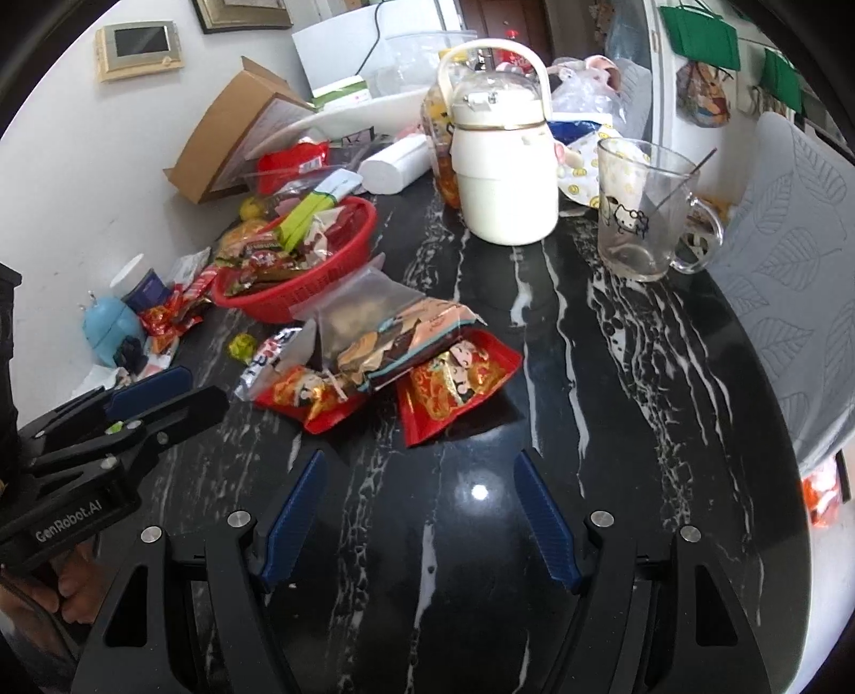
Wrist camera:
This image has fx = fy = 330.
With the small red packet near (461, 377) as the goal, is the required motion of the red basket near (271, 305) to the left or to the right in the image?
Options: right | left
right
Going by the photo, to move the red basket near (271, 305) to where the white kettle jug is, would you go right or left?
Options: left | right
right
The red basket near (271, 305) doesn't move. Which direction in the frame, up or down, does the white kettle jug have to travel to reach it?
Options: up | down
down
